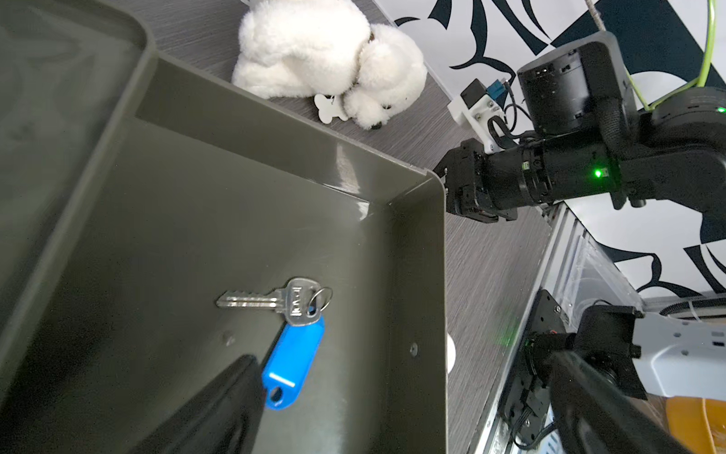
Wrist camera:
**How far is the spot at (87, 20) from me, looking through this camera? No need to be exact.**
5 inches

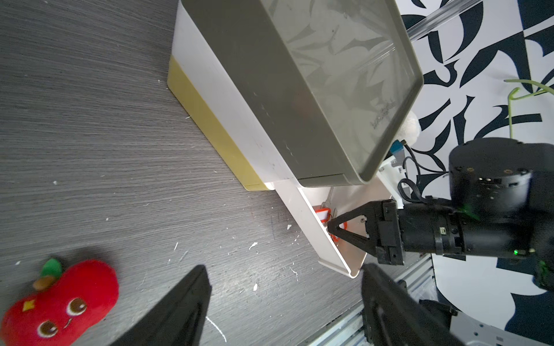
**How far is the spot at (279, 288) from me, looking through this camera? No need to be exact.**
13 inches

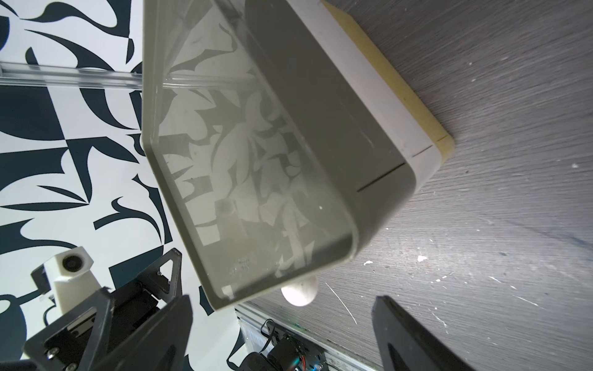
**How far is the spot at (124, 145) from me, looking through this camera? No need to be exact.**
24 inches

